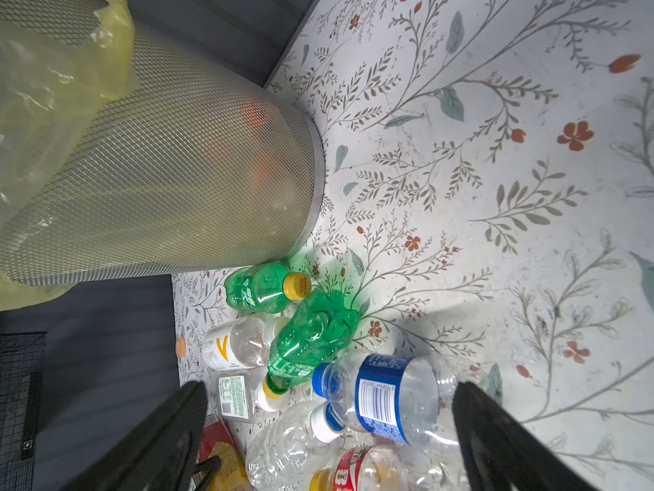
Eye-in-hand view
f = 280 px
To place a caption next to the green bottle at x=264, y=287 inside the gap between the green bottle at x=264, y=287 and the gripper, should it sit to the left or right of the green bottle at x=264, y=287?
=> right
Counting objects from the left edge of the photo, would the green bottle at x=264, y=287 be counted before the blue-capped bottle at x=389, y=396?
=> yes
